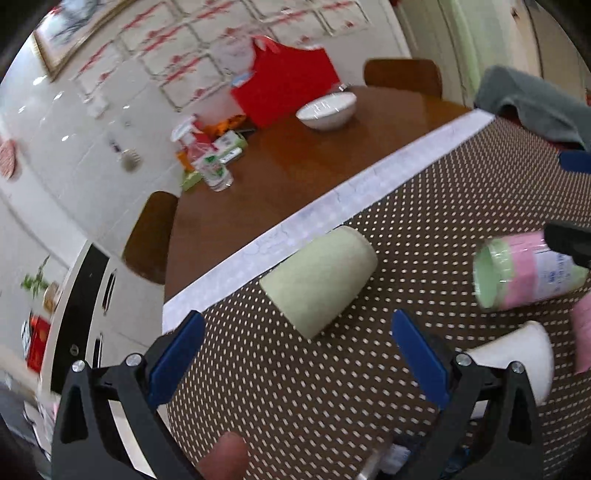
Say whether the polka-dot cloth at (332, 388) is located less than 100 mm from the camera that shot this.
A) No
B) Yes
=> A
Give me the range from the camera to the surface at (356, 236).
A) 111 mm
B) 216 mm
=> B
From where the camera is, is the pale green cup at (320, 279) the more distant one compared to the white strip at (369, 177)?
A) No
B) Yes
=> A
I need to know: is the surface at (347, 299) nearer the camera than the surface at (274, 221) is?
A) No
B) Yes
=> B
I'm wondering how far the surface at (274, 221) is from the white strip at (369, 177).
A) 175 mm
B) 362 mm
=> A
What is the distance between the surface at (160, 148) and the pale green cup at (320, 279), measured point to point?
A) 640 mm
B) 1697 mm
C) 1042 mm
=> C
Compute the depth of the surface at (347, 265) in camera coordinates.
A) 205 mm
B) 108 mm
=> A
